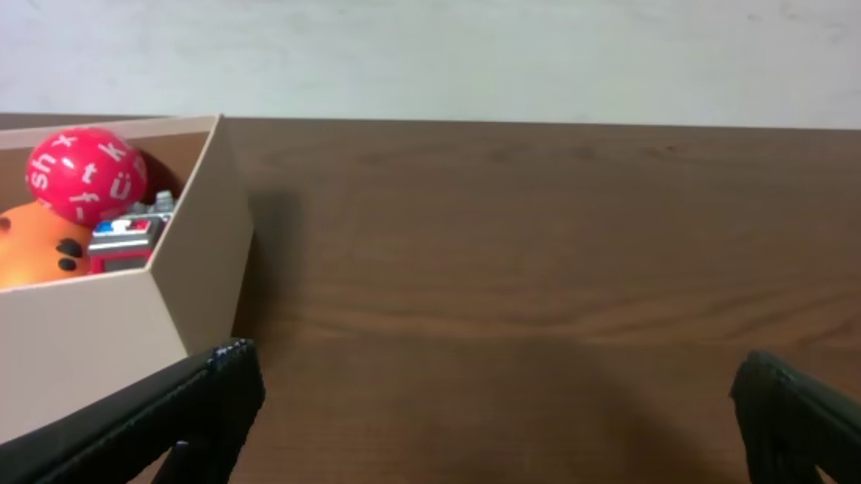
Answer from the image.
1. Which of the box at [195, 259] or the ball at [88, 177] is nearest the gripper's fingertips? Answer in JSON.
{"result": "box"}
